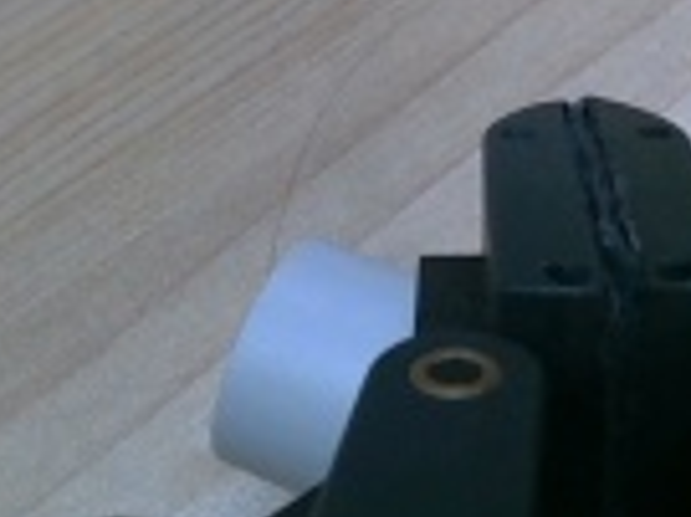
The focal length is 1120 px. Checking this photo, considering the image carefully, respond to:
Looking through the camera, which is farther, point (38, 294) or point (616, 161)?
point (38, 294)

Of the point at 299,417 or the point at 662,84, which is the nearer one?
the point at 299,417

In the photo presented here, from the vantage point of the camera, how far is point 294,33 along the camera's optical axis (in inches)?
5.70

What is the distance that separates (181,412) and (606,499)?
0.220 feet

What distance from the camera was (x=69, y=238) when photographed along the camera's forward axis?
0.143m

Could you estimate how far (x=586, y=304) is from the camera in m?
0.077

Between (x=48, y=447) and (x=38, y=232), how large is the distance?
26mm

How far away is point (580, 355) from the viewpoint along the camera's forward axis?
7.8 cm

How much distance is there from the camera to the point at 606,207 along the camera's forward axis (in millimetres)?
88

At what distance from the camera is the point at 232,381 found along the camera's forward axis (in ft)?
0.327

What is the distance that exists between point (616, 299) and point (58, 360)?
0.082 metres

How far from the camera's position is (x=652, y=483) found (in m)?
0.080

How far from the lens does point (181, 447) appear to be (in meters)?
0.135

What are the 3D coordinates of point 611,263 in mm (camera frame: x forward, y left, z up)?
(81, -20, 0)

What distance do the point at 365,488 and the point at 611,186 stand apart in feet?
0.121

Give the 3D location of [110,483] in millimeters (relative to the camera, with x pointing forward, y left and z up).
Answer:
(135, 27, -26)
